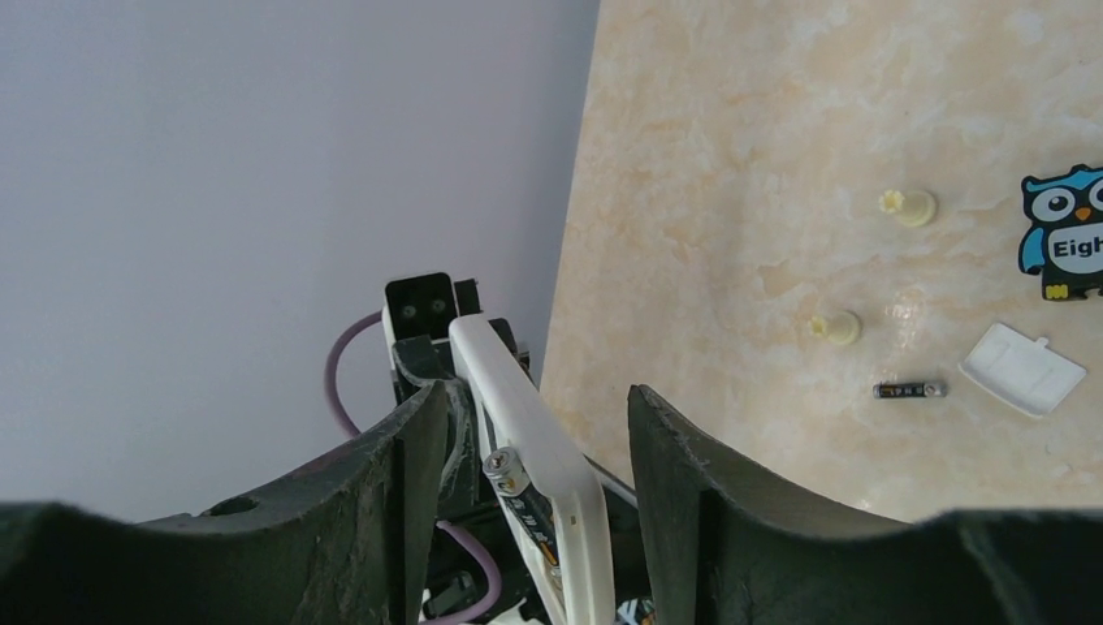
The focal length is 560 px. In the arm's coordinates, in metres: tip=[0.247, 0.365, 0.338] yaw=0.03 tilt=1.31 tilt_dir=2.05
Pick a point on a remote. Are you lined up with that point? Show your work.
Remote: pixel (546, 436)
Spot straight below the gripper: (1017, 409)
Gap right in the picture: about -0.007 m
Gap up in the picture: about -0.012 m
Picture right, in the arm's axes = (cos(yaw), sin(yaw)) = (cos(0.03), sin(0.03)) = (1.000, 0.030)
Picture up, in the arm's axes = (-sin(yaw), cos(yaw)) = (-0.030, 1.000)
Move = gap right * picture right + gap up * picture up = -0.007 * (1.000, 0.030) + (-0.012) * (-0.030, 1.000) = (-0.007, -0.012) m
Target = tip + move = (0.247, 0.365) + (-0.007, -0.012) = (0.240, 0.353) m
Length of the move = sqrt((-0.007)^2 + (-0.012)^2) = 0.014 m
Lined up (within 0.02 m)? 0.014 < 0.02, so yes
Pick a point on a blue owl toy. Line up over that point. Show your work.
Blue owl toy: pixel (1065, 235)
Spot straight below the gripper: (1017, 409)
Gap right in the picture: about 0.039 m
Gap up in the picture: about 0.089 m
Picture right, in the arm's axes = (cos(yaw), sin(yaw)) = (cos(0.03), sin(0.03)) = (1.000, 0.030)
Picture up, in the arm's axes = (-sin(yaw), cos(yaw)) = (-0.030, 1.000)
Move = gap right * picture right + gap up * picture up = 0.039 * (1.000, 0.030) + 0.089 * (-0.030, 1.000) = (0.036, 0.090) m
Target = tip + move = (0.247, 0.365) + (0.036, 0.090) = (0.283, 0.455) m
Length of the move = sqrt(0.036^2 + 0.090^2) = 0.097 m
Lined up before moving (within 0.02 m)? 0.097 >= 0.02, so no
